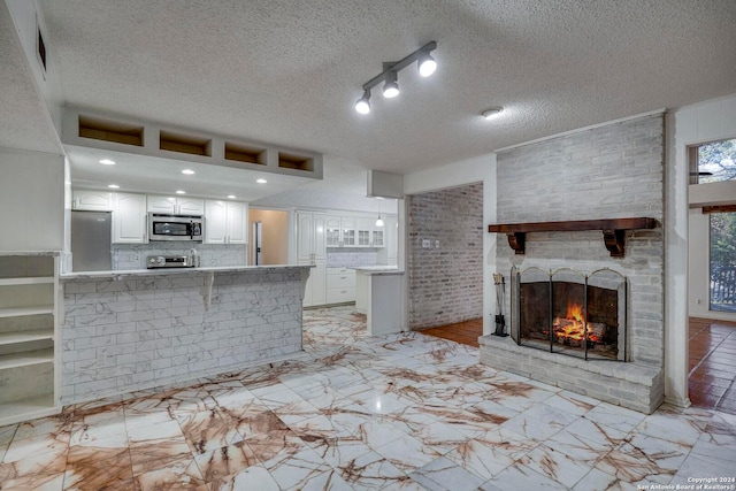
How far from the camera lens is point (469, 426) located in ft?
8.58

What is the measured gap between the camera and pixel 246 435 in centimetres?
249

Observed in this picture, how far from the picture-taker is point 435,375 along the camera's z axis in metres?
3.65

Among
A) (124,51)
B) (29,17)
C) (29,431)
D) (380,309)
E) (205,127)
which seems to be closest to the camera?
(29,17)

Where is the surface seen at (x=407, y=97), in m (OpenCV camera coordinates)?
(0.31, -1.15, 2.72)

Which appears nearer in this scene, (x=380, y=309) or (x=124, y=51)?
(x=124, y=51)

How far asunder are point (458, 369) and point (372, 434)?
1.62 m

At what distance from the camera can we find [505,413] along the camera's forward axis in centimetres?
282

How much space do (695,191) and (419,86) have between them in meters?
6.70

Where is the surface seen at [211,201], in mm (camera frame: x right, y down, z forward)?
(-2780, -774, 6207)

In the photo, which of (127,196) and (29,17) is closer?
(29,17)

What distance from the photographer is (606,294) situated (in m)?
3.32

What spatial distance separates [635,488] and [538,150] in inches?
120

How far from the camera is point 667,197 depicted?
301 cm

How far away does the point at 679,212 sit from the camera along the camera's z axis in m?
2.94

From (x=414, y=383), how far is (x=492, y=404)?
0.76 metres

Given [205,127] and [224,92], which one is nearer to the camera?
[224,92]

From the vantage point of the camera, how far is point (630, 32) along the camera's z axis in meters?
1.91

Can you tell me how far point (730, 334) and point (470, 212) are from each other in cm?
433

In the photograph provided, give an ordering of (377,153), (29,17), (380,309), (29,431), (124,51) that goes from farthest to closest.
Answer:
(380,309) > (377,153) > (29,431) > (124,51) > (29,17)

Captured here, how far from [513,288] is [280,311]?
2.77 meters

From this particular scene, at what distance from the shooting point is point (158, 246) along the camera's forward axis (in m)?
5.91

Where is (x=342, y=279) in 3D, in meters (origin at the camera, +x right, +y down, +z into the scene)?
(-0.59, 0.79, 8.02)
